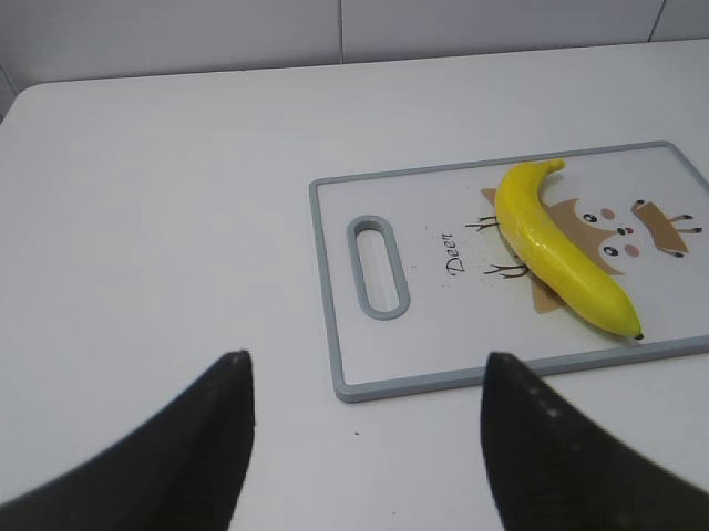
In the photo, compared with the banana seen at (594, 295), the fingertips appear lower.
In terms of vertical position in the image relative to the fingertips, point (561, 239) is further up.
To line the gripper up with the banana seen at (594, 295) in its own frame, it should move 6.5 inches to the right and 3.8 inches down.
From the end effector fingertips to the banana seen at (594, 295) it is 12.5 inches.
